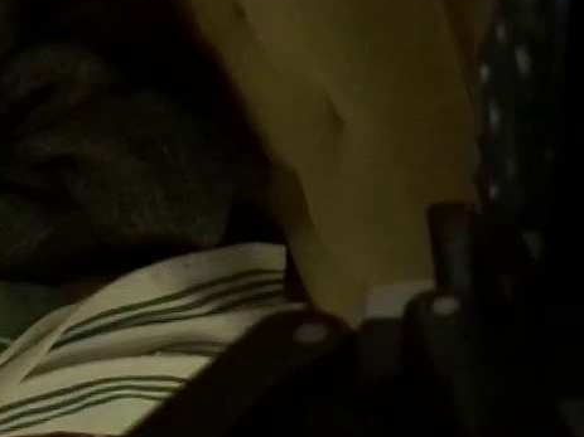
the depth at the point at (x=278, y=359)?
A) 37 centimetres
B) 66 centimetres
C) 21 centimetres
D) 12 centimetres
D) 12 centimetres
Depth estimate for the point at (x=54, y=325), please.
A) 68 centimetres
B) 36 centimetres
A) 68 centimetres
Order the point at (x=429, y=338) and the point at (x=392, y=53) by distance to the camera: which is closest?
A) the point at (x=392, y=53)
B) the point at (x=429, y=338)
B) the point at (x=429, y=338)
How much greater is the camera distance to the point at (x=109, y=81) than to the point at (x=249, y=367)?
A) 409 centimetres
B) 112 centimetres
C) 214 centimetres
D) 58 centimetres
D) 58 centimetres
Please report the distance between the lens and the point at (x=365, y=353).
A) 7 centimetres
B) 13 centimetres
C) 4 centimetres
D) 2 centimetres
B) 13 centimetres
Between the point at (x=392, y=53) and the point at (x=365, y=353), how far is it?
A) 45 centimetres
B) 23 centimetres
C) 85 centimetres
A) 45 centimetres
Distance from the point at (x=109, y=81) to the point at (x=429, y=338)?
A) 61 centimetres
B) 39 centimetres
A) 61 centimetres
